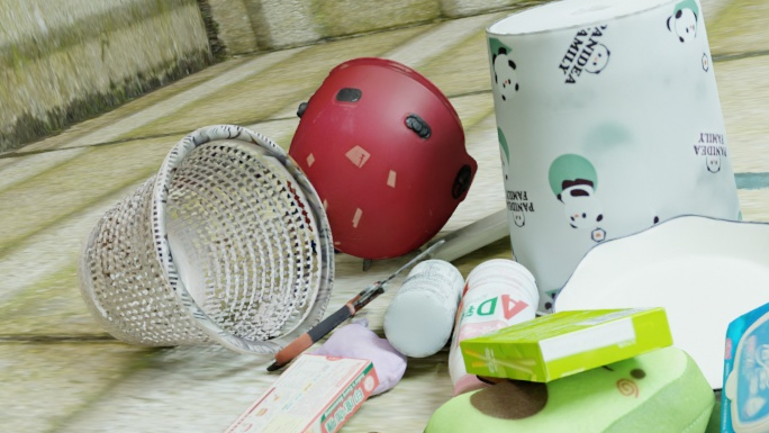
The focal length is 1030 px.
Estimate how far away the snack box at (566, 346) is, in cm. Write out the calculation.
Edge pixels: (466, 370), (666, 312)
Actual size across the line of sight ≈ 13.5 cm
Size in pixels = sqrt((666 - 466)^2 + (370 - 312)^2) = 208 px
Depth = focal length * actual size / size in pixels = 1030 * 13.5 / 208 = 66.9 cm
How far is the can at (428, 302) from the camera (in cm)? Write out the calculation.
Edge pixels: (440, 259), (407, 356)
Actual size across the line of sight ≈ 9.2 cm
Size in pixels = sqrt((440 - 407)^2 + (356 - 259)^2) = 102 px
Depth = focal length * actual size / size in pixels = 1030 * 9.2 / 102 = 92.9 cm
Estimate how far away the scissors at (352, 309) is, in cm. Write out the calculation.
Edge pixels: (266, 369), (447, 239)
Actual size across the line of sight ≈ 20.5 cm
Size in pixels = sqrt((447 - 266)^2 + (369 - 239)^2) = 223 px
Depth = focal length * actual size / size in pixels = 1030 * 20.5 / 223 = 94.7 cm
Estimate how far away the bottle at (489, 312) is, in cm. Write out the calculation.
Edge pixels: (503, 259), (467, 391)
Actual size across the line of sight ≈ 11.2 cm
Size in pixels = sqrt((503 - 467)^2 + (391 - 259)^2) = 137 px
Depth = focal length * actual size / size in pixels = 1030 * 11.2 / 137 = 84.2 cm
